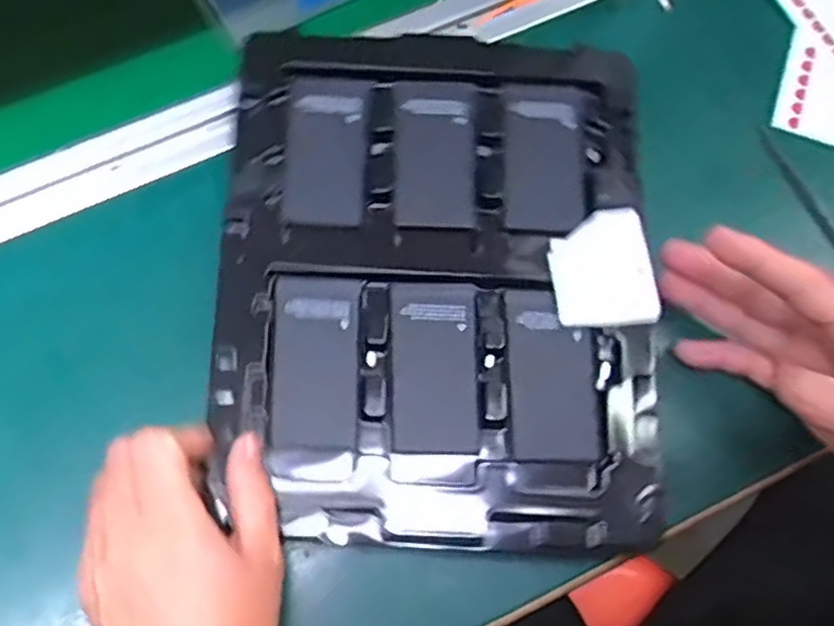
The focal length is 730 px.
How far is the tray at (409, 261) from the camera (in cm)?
37.6
